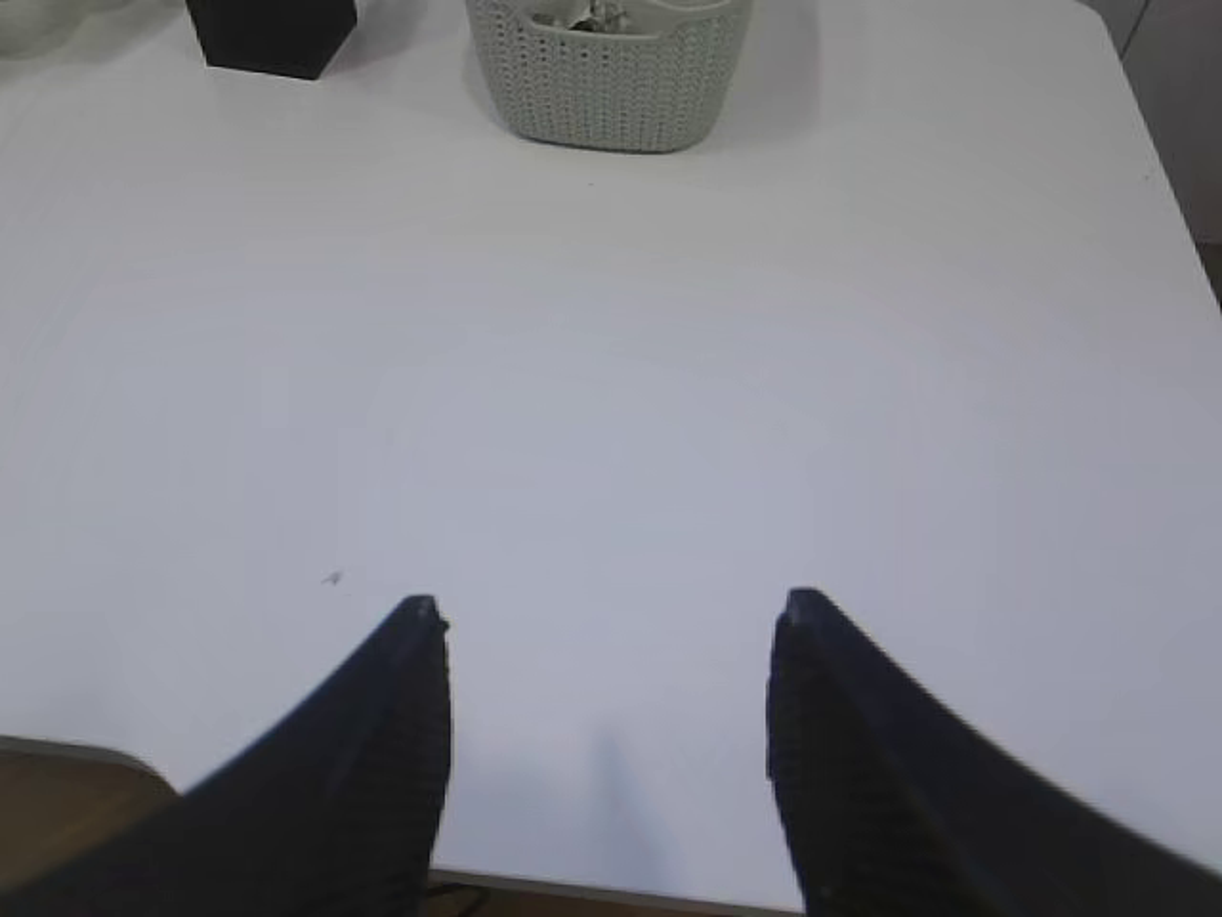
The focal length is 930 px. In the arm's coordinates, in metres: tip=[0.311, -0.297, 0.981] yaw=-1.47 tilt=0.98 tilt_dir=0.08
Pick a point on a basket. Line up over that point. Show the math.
Basket: pixel (634, 94)
Spot straight below the gripper: (584, 851)
Offset right in the picture: about 0.029 m
Offset up in the picture: about 0.362 m
Picture right, in the arm's axes = (cos(yaw), sin(yaw)) = (cos(-1.47), sin(-1.47)) = (0.101, -0.995)
Picture up, in the arm's axes = (-sin(yaw), cos(yaw)) = (0.995, 0.101)
Move = offset right * picture right + offset up * picture up = 0.029 * (0.101, -0.995) + 0.362 * (0.995, 0.101) = (0.363, 0.008) m
New position = tip + move = (0.311, -0.297) + (0.363, 0.008) = (0.674, -0.289) m
Length of the move = sqrt(0.363^2 + 0.008^2) = 0.363 m
Lined up to begin with (within 0.02 m)? 0.363 >= 0.02, so no
